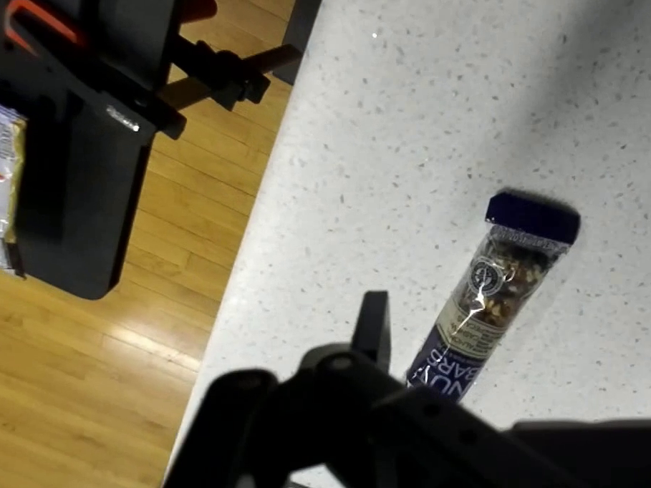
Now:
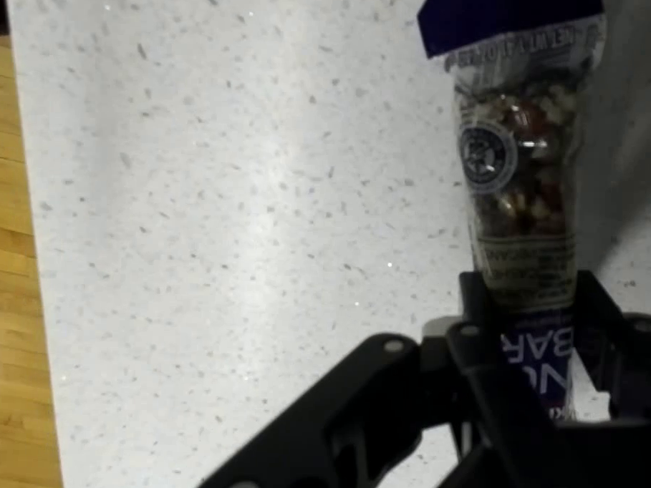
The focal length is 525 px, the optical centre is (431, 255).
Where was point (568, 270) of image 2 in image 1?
moved
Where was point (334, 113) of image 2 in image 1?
[432, 260]
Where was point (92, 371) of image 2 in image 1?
[221, 365]
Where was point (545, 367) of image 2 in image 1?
moved
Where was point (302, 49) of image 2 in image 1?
[425, 225]
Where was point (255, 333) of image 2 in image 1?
hidden
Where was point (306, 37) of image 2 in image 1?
[429, 219]
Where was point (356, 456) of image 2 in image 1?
on the gripper
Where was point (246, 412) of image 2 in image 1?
hidden
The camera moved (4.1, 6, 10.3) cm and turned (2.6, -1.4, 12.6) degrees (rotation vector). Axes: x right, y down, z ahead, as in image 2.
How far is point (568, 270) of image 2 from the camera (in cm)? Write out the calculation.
Same point in image 1: it moved, so can't triangulate
Depth ≈ 14.8 cm
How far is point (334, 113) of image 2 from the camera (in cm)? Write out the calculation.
Same point in image 1: (432, 260)
Lens distortion: small
With the camera's turn undone = (432, 260) rotated by (-2.6, 1.4, -12.6) degrees = (448, 282)
Shift in y = 282 - 113 = 169 px
Pixels from centre = 282 - 255 = 27 px
Depth = (focal length · move down - pixels from centre · move ahead) / shift = (525 · 6 - 27 · 10.3) / 169 = (3150 - 278.1) / 169 = 2871.9 / 169 = 17.0 cm
